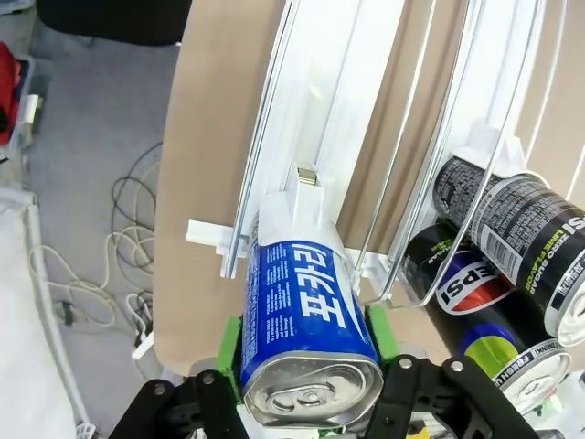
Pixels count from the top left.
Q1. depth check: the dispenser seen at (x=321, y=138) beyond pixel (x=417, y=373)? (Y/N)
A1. Y

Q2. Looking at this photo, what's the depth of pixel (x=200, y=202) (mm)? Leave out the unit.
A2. 220

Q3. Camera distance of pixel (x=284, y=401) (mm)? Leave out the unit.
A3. 110

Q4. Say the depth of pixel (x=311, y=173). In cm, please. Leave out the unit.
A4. 19.2

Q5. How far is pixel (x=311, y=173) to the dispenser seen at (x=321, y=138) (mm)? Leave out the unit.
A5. 28

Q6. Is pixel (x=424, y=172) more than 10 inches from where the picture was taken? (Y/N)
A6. N

